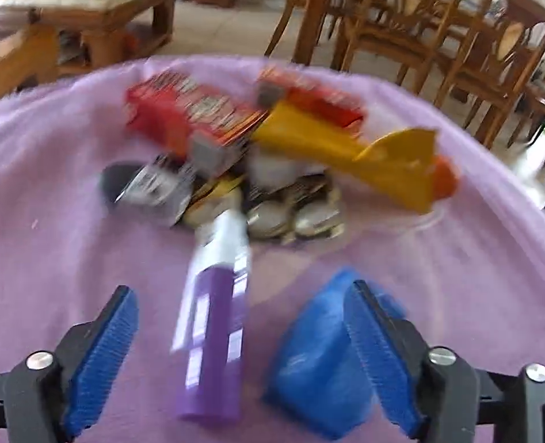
[INFO] yellow wrapper pixel: (341, 155)
[INFO] depth of the point at (449, 340): 18.3 centimetres
[INFO] purple cloth (x, y): (19, 275)
[INFO] purple bottle position in the image: (212, 350)
[INFO] the point at (427, 238) depth estimate: 23.3 centimetres
